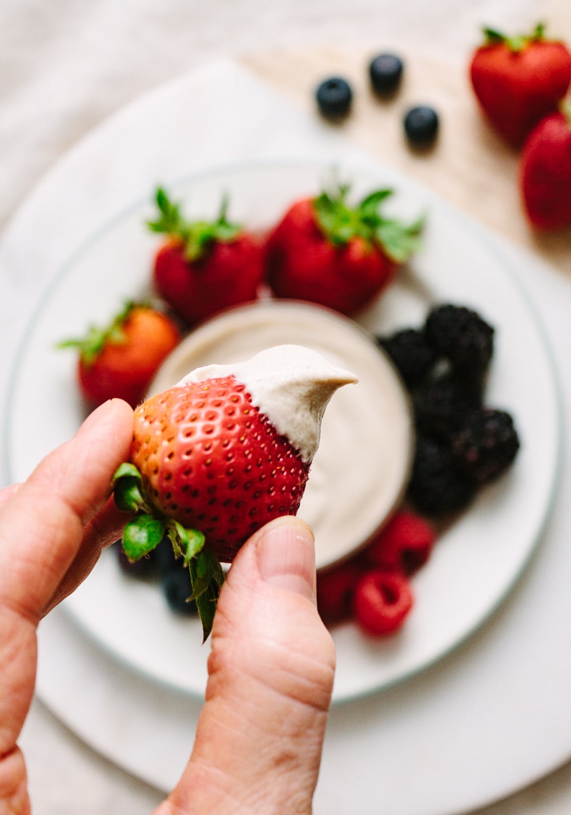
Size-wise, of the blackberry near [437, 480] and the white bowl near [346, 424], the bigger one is the white bowl.
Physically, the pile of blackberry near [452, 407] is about 6.9 centimeters in length.
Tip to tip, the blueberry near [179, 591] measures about 1.8 centimeters.
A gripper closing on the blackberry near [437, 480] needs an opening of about 1.9 centimeters.
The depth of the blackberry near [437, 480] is 37.3 centimeters.
